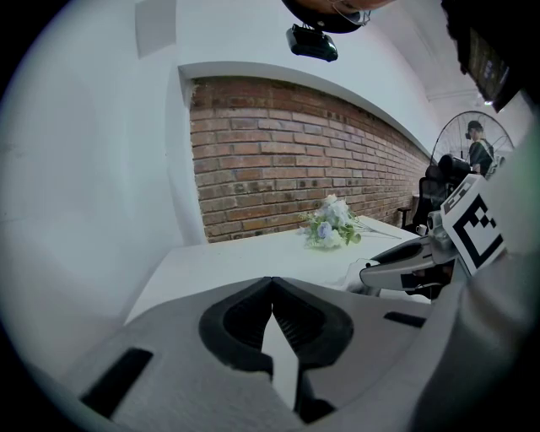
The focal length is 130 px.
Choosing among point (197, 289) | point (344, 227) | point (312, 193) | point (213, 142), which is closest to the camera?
point (197, 289)

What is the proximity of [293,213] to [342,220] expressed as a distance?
36.6 cm

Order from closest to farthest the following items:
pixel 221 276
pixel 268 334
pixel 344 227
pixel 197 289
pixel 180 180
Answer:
pixel 268 334 → pixel 197 289 → pixel 221 276 → pixel 344 227 → pixel 180 180

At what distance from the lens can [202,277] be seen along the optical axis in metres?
0.240

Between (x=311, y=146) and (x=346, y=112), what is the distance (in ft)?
1.332

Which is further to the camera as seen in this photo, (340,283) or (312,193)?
(312,193)

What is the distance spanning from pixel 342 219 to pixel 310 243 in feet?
0.355

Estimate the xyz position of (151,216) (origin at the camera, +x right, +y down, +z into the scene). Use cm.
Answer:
(-35.0, 0.2, 29.4)

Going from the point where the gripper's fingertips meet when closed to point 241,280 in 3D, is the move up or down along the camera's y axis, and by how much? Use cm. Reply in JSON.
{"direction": "down", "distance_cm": 7.5}

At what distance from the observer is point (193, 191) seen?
484mm

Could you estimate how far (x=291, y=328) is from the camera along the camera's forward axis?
0.074 m

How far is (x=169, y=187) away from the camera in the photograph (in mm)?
299

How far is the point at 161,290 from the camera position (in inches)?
7.49

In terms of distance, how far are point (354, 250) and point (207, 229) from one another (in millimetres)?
579

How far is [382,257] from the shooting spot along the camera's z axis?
15.4cm

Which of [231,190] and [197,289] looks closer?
[197,289]

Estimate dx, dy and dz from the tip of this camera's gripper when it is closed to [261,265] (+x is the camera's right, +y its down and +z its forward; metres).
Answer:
(-0.029, 0.059, 0.166)

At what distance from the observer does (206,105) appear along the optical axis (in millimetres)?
417

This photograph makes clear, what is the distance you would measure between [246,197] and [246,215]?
0.088 meters

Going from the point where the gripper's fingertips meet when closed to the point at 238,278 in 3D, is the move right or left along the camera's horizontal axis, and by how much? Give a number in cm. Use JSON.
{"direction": "left", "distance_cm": 7.3}

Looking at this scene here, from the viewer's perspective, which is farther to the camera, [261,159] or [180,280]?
[261,159]

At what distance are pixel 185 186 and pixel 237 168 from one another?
0.231 metres

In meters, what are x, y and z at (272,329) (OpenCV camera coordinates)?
(0.002, 0.158, 0.142)

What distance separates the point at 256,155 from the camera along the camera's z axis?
1.779 ft

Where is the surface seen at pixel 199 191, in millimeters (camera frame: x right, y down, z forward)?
(-308, -104, 506)

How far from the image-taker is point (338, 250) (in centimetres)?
30.4

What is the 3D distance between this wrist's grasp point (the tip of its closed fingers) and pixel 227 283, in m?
0.169
